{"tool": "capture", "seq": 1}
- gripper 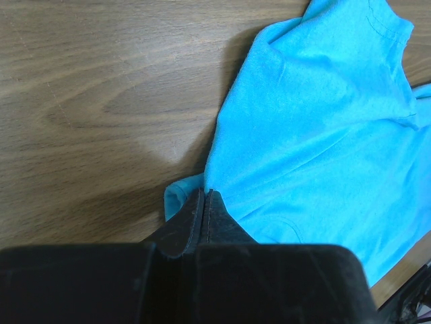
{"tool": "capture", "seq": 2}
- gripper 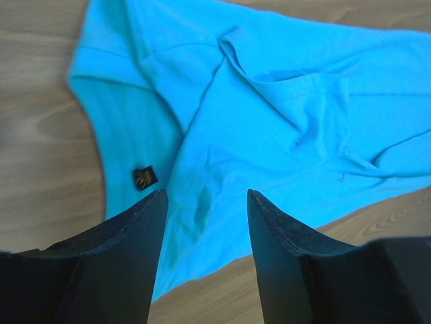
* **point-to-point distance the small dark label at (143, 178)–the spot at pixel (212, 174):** 56 mm
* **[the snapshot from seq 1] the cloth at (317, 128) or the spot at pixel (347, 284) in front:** The spot at pixel (347, 284)
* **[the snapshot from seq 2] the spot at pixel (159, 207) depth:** 127 mm
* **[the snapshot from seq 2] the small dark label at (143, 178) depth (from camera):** 197 mm
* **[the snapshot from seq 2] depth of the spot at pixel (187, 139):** 205 mm
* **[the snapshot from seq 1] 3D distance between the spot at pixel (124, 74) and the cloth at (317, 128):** 134 mm
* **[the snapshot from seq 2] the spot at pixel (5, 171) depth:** 162 mm
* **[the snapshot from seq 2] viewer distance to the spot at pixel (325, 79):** 267 mm
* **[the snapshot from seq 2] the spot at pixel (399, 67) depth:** 351 mm
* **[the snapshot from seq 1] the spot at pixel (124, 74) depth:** 121 mm
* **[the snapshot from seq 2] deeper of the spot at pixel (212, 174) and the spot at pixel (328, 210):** The spot at pixel (328, 210)
